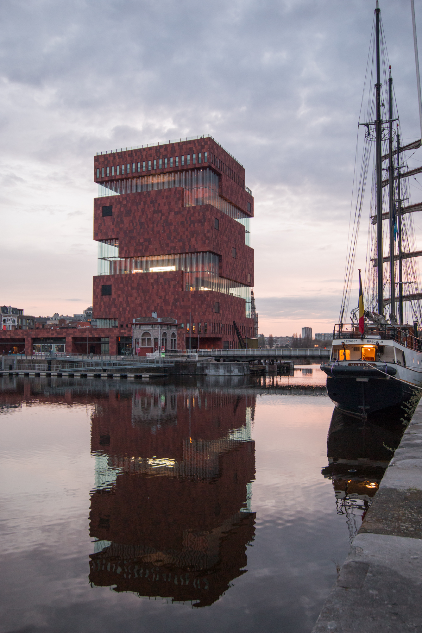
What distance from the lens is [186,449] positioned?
71.8 ft

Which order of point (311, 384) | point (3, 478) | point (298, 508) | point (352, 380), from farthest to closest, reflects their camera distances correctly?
point (311, 384) → point (352, 380) → point (3, 478) → point (298, 508)

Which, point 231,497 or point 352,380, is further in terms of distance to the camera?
point 352,380

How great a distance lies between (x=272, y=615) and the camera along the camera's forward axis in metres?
8.21

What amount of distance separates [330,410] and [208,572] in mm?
29894

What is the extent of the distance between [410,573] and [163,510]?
9836 mm

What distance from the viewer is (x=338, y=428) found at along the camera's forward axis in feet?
91.3

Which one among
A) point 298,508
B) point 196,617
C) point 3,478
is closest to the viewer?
point 196,617

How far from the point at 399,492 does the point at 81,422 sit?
2618cm

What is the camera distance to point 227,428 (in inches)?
1104

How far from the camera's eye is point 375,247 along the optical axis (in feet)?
208

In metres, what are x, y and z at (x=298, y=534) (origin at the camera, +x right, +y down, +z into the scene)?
(2.24, 5.60, 11.59)

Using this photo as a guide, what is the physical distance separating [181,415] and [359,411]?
12.6 metres

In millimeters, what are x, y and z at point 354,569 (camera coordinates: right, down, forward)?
(1567, 2762, 4926)

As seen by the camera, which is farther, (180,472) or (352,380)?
(352,380)

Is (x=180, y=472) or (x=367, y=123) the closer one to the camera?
(x=180, y=472)

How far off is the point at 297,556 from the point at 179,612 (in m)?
3.16

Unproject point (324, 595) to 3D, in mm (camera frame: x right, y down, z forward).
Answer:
(2200, 5401, 8727)

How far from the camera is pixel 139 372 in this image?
7088 centimetres

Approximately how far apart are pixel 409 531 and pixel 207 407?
105 feet

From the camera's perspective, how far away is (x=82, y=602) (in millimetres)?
8844

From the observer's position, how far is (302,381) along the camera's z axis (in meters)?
71.4

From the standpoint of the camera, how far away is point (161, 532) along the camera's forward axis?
11.8m
